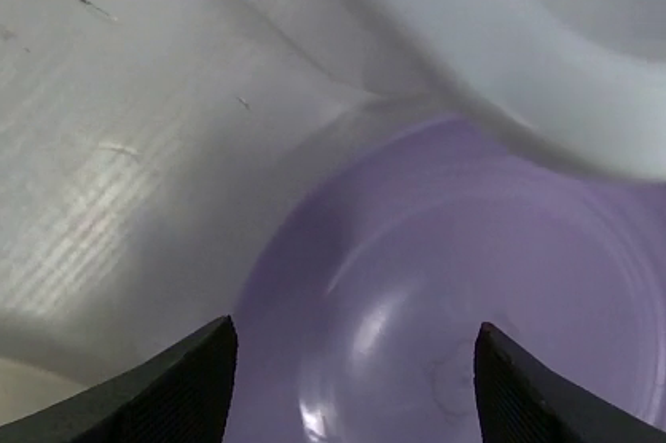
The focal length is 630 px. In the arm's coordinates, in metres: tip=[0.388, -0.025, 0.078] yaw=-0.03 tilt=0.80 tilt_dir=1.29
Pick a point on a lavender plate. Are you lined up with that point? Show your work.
Lavender plate: at (419, 400)
Going straight down, the gripper lands at: (316, 292)
Error right in the picture ≈ 0.039 m
Error up in the picture ≈ -0.043 m
Picture right, in the arm's axes = (cos(yaw), sin(yaw)) = (cos(-0.03), sin(-0.03)) = (1.000, -0.030)
Picture up, in the arm's axes = (-sin(yaw), cos(yaw)) = (0.030, 1.000)
Move = error right × picture right + error up × picture up = 0.039 × (1.000, -0.030) + (-0.043) × (0.030, 1.000) = (0.038, -0.044) m
Target = tip + move = (0.388, -0.025) + (0.038, -0.044) = (0.426, -0.069) m
Distance to move = √(0.038² + (-0.044)²) = 0.058 m
Lined up (within 0.02 m)? 0.058 ≥ 0.02, so no
